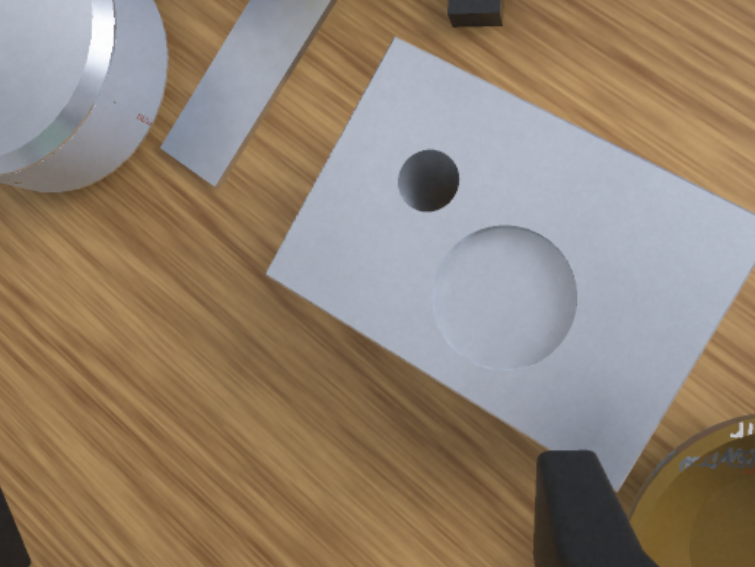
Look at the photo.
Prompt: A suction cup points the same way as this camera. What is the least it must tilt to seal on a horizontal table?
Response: approx. 17 degrees

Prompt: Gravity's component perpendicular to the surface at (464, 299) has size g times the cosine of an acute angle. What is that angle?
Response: approx. 0 degrees

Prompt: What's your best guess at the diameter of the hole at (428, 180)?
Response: approx. 14 mm

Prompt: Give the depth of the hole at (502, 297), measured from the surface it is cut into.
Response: approx. 4 mm

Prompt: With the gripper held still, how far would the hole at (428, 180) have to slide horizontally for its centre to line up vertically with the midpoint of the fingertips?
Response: approx. 63 mm

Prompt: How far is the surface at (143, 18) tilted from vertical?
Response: approx. 0 degrees

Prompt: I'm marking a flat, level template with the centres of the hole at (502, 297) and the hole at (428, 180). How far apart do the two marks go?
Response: approx. 31 mm

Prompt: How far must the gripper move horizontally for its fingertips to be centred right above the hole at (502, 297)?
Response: approx. 48 mm

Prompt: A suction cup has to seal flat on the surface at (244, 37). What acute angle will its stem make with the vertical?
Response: approx. 0 degrees

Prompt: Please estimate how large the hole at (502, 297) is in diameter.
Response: approx. 31 mm

